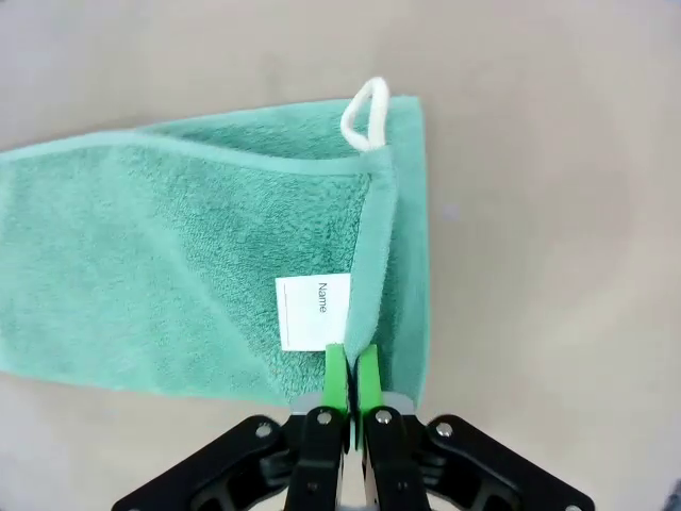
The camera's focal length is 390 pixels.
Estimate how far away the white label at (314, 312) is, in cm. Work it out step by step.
Actual span ≈ 2.9 cm
Edges: (312, 276), (317, 351)
Span in the image = √((317 - 312)² + (351 - 276)²) = 75 px
Distance = focal length · actual span / span in the image = 390 · 2.9 / 75 = 15.1 cm
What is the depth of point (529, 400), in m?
0.241
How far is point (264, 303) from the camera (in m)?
0.211
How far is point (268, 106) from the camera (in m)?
0.194
